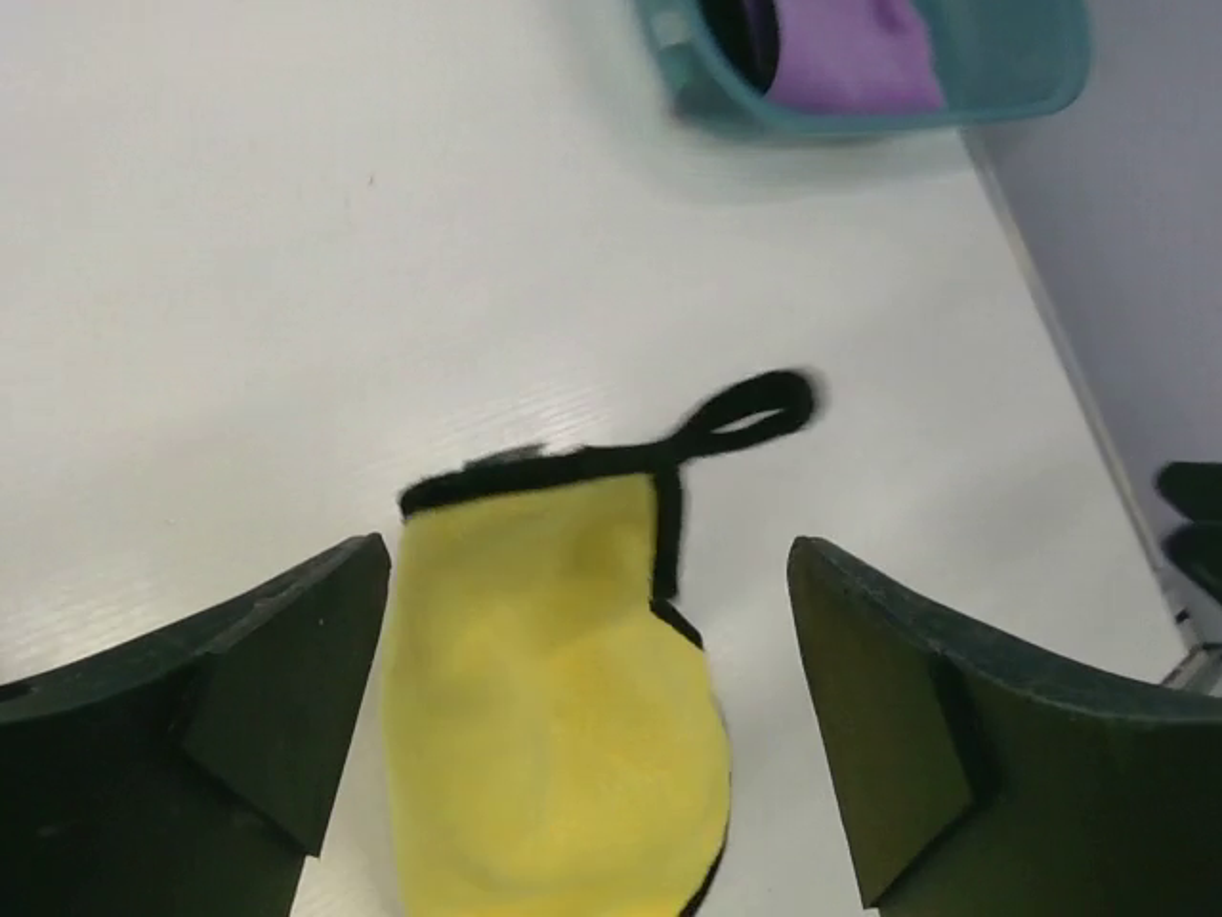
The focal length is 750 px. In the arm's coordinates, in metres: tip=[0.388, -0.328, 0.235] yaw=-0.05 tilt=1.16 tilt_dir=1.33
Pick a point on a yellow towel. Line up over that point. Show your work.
Yellow towel: pixel (558, 746)
Where the gripper would land: (413, 604)
Gap right in the picture ≈ 0.059 m
Gap up in the picture ≈ -0.061 m
Picture right, in the arm's axes = (cos(yaw), sin(yaw)) = (cos(-0.05), sin(-0.05)) = (0.999, -0.050)
Picture up, in the arm's axes = (-sin(yaw), cos(yaw)) = (0.050, 0.999)
Move = gap right × picture right + gap up × picture up = 0.059 × (0.999, -0.050) + (-0.061) × (0.050, 0.999) = (0.056, -0.064) m
Target = tip + move = (0.388, -0.328) + (0.056, -0.064) = (0.444, -0.392) m
Length of the move = √(0.056² + (-0.064)²) = 0.085 m
Lined up before the move (within 0.02 m)? 0.085 ≥ 0.02, so no
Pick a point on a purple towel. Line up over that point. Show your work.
Purple towel: pixel (854, 56)
Where the gripper would land: (413, 604)
Gap right in the picture ≈ 0.238 m
Gap up in the picture ≈ 0.334 m
Picture right, in the arm's axes = (cos(yaw), sin(yaw)) = (cos(-0.05), sin(-0.05)) = (0.999, -0.050)
Picture up, in the arm's axes = (-sin(yaw), cos(yaw)) = (0.050, 0.999)
Move = gap right × picture right + gap up × picture up = 0.238 × (0.999, -0.050) + 0.334 × (0.050, 0.999) = (0.254, 0.322) m
Target = tip + move = (0.388, -0.328) + (0.254, 0.322) = (0.642, -0.006) m
Length of the move = √(0.254² + 0.322²) = 0.410 m
Lined up before the move (within 0.02 m)? 0.410 ≥ 0.02, so no
